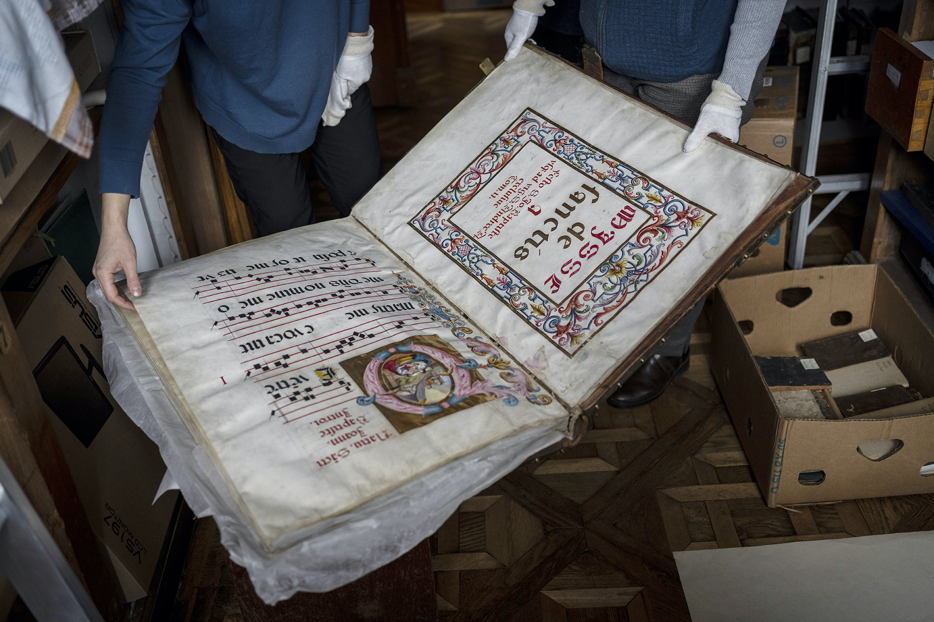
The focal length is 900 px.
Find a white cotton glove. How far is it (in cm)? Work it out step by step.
Pixel: (348, 77)
Endpoints: (328, 125), (370, 26)
Size in the image = √((370 - 328)² + (125 - 26)²) = 108 px
Physical size ≈ 18.8 cm
Depth = focal length × physical size / size in the image = 900 × 18.8 / 108 = 156.7 cm
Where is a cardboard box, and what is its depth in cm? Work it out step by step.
Pixel: (778, 149)
Endpoints: (761, 274), (778, 66)
Size in the image = √((778 - 761)² + (274 - 66)²) = 209 px
Physical size ≈ 46.4 cm
Depth = focal length × physical size / size in the image = 900 × 46.4 / 209 = 199.8 cm
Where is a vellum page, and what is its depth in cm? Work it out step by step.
Pixel: (566, 216)
Endpoints: (357, 205), (749, 223)
Size in the image = √((749 - 357)² + (223 - 205)²) = 392 px
Physical size ≈ 60.5 cm
Depth = focal length × physical size / size in the image = 900 × 60.5 / 392 = 138.9 cm
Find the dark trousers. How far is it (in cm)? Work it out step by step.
Pixel: (289, 176)
Endpoints: (241, 200), (377, 138)
Size in the image = √((377 - 241)² + (200 - 138)²) = 149 px
Physical size ≈ 27.7 cm
Depth = focal length × physical size / size in the image = 900 × 27.7 / 149 = 167.3 cm
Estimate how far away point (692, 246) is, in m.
1.270
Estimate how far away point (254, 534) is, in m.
1.046
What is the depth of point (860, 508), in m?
1.665
